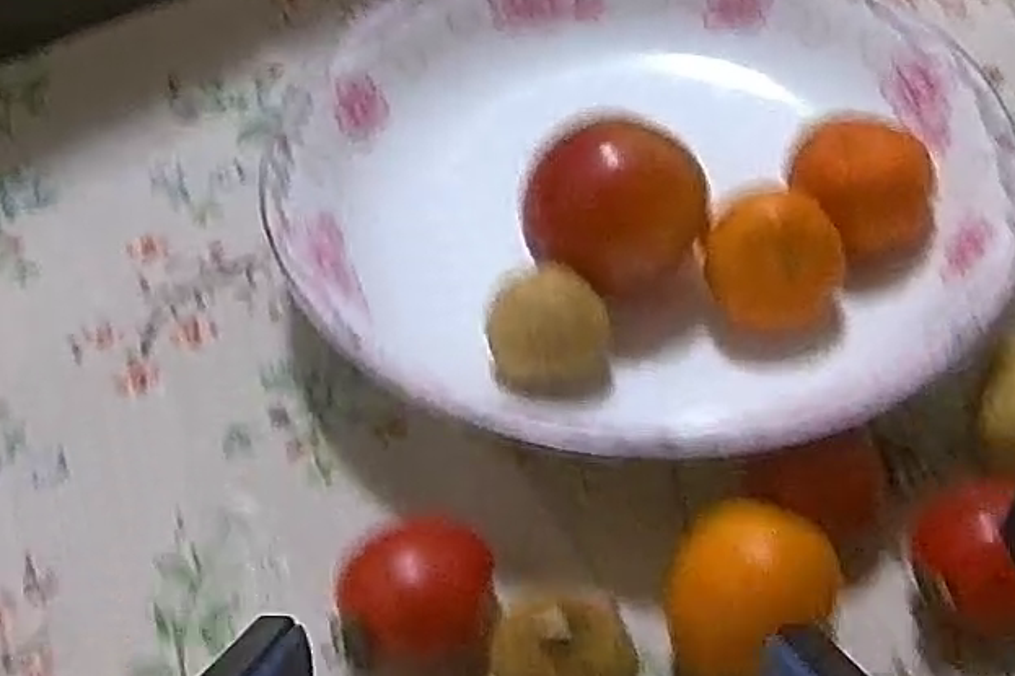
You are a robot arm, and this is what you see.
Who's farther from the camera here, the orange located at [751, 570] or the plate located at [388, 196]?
The plate
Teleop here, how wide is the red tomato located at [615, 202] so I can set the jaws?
3.9 centimetres
